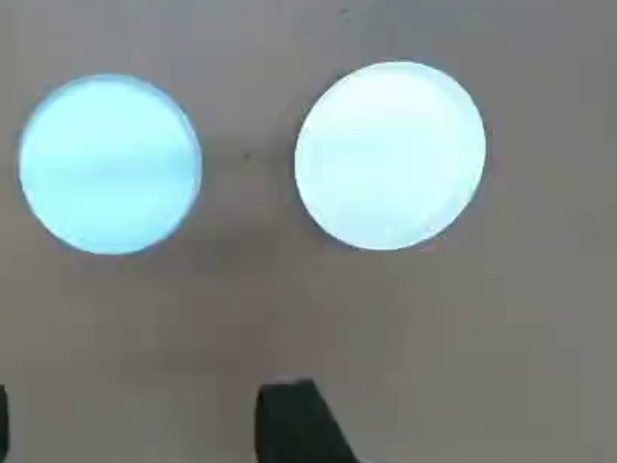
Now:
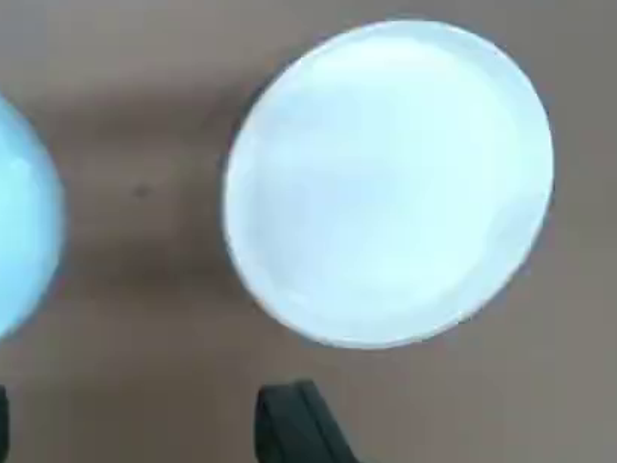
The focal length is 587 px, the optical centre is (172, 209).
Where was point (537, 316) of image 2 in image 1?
[485, 241]
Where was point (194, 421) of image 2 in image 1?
[271, 300]
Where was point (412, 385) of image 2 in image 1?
[407, 283]
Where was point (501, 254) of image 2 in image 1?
[457, 198]
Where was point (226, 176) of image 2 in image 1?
[295, 148]
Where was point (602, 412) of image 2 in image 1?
[532, 308]
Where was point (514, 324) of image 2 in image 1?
[471, 246]
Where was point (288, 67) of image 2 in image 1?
[331, 87]
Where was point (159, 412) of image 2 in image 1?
[250, 293]
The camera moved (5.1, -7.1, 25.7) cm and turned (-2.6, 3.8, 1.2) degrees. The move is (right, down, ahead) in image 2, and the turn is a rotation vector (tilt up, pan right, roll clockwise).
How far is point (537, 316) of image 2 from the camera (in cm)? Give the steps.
Same point in image 1: (485, 241)
Lens distortion: small
Corrected for the turn = (485, 241) rotated by (2.6, -3.8, -1.2) degrees = (437, 208)
Parallax in y = 208 − 316 = -108 px
Pixels from centre = 208 − 209 = -1 px
Depth = (focal length × move down − pixels from centre × move ahead) / parallax = (587 × (-7.1) − (-1) × 25.7) / (-108) = (-4167.7 − (-25.7)) / (-108) = -4142 / (-108) = 38.4 cm
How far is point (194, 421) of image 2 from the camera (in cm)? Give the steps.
Same point in image 1: (271, 300)
Lens distortion: small
Corrected for the turn = (271, 300) rotated by (2.6, -3.8, -1.2) degrees = (232, 271)
Parallax in y = 271 − 421 = -150 px
Pixels from centre = 271 − 209 = 62 px
Depth = (focal length × move down − pixels from centre × move ahead) / parallax = (587 × (-7.1) − 62 × 25.7) / (-150) = (-4167.7 − 1593.4) / (-150) = -5761.1 / (-150) = 38.4 cm
